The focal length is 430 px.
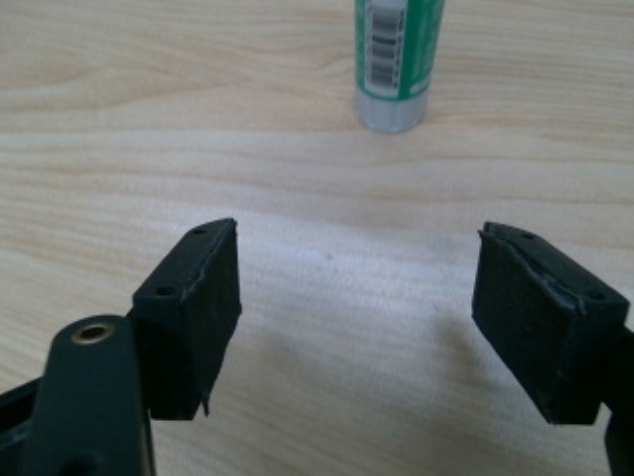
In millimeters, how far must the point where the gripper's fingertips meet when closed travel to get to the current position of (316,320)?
20

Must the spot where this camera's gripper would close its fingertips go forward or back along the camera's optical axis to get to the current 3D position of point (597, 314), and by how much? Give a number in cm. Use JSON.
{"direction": "back", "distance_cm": 4.8}

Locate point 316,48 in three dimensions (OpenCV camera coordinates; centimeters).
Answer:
(0.0, -7.6, 17.3)

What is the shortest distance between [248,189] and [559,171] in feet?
0.327

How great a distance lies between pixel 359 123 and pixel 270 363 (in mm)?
87

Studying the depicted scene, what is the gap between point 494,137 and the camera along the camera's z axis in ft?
0.471

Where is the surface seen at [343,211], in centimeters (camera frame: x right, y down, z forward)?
(0.8, -0.8, 13.5)

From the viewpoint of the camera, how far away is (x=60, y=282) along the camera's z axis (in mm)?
131

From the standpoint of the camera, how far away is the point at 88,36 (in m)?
0.191

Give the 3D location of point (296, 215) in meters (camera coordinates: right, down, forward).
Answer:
(-0.006, -0.007, 0.136)

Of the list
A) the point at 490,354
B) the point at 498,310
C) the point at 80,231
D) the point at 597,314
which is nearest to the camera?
the point at 597,314

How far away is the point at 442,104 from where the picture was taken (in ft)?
0.501

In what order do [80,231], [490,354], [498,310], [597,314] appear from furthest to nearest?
[80,231] > [490,354] > [498,310] > [597,314]

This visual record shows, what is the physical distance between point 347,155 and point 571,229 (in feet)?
0.236

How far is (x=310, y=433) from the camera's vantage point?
105 mm

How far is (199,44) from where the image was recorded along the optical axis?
181 mm

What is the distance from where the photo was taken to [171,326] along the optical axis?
69 mm

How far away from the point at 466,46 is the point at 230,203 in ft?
0.362

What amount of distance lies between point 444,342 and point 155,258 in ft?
0.288

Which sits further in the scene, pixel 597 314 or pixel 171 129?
pixel 171 129

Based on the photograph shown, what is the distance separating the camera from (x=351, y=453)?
4.01 inches

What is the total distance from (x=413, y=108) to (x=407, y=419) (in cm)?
9.4

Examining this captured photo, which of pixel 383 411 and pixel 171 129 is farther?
pixel 171 129

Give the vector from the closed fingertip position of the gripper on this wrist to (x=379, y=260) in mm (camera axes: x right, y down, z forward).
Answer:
(8, 0, 13)

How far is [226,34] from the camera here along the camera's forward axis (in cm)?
18.3

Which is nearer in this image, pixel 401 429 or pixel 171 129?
pixel 401 429

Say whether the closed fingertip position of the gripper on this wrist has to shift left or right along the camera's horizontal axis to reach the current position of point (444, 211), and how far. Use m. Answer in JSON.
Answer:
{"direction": "right", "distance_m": 0.029}
